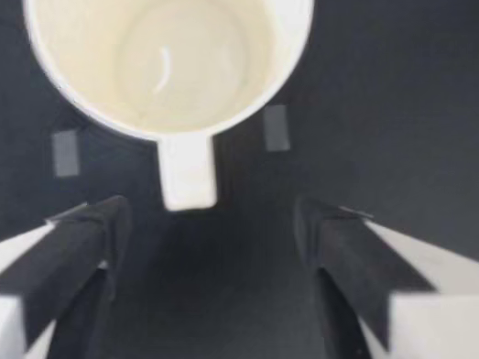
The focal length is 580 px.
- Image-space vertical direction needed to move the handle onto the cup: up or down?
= up
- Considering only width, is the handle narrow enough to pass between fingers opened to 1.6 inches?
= yes
